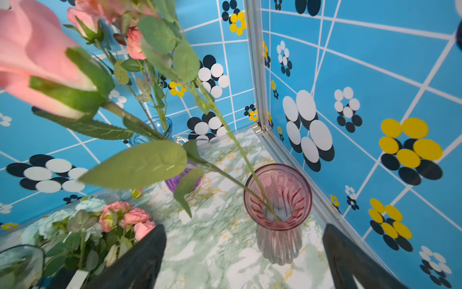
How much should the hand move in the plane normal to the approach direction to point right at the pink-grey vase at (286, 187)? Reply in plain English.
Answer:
Move 7.5 cm to the right and 9.5 cm down.
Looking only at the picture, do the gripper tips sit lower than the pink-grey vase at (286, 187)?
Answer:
Yes.
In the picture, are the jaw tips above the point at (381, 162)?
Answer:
No.
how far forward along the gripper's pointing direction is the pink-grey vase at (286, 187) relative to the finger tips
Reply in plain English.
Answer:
14.6 cm or so.
